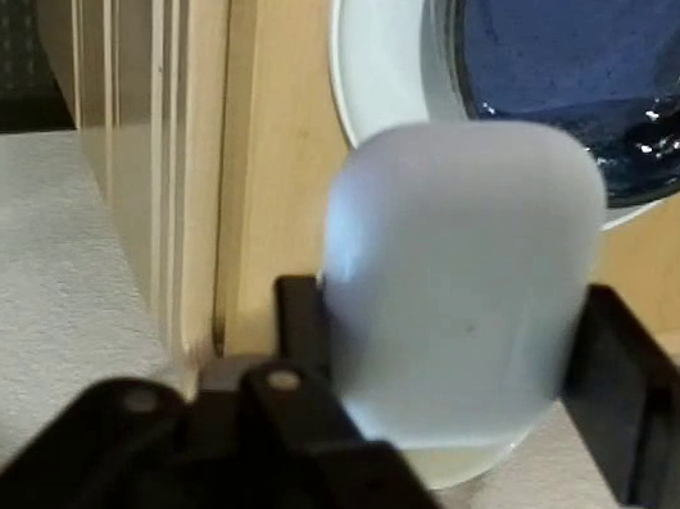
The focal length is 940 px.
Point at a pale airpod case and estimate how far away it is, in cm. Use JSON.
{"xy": [466, 257], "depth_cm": 14.9}
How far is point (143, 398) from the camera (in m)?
0.116
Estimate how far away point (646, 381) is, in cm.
13.4
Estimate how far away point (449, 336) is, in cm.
15.4
